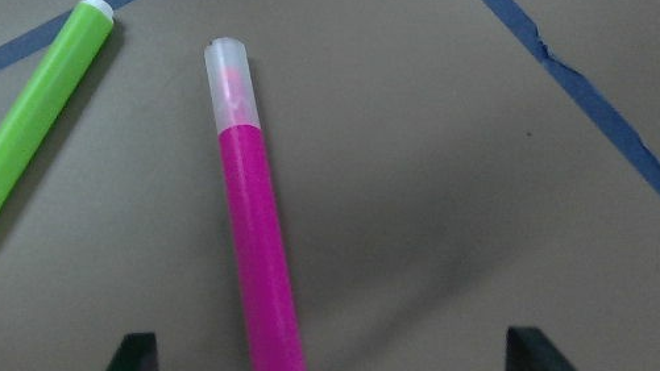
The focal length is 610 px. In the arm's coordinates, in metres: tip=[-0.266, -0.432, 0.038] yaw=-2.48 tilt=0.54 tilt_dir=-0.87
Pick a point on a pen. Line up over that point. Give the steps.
Pen: pixel (261, 300)
Spot straight below the gripper: (325, 359)
Error right in the picture ≈ -0.019 m
Error up in the picture ≈ 0.018 m
Picture right, in the arm's axes = (cos(yaw), sin(yaw)) = (cos(-2.48), sin(-2.48)) = (-0.789, -0.614)
Picture up, in the arm's axes = (-sin(yaw), cos(yaw)) = (0.614, -0.789)
Move = error right * picture right + error up * picture up = -0.019 * (-0.789, -0.614) + 0.018 * (0.614, -0.789) = (0.026, -0.003) m
New position = tip + move = (-0.266, -0.432) + (0.026, -0.003) = (-0.240, -0.435) m
Distance to move = sqrt(0.026^2 + (-0.003)^2) = 0.026 m
Lined up before moving (within 0.02 m)? 0.026 >= 0.02, so no
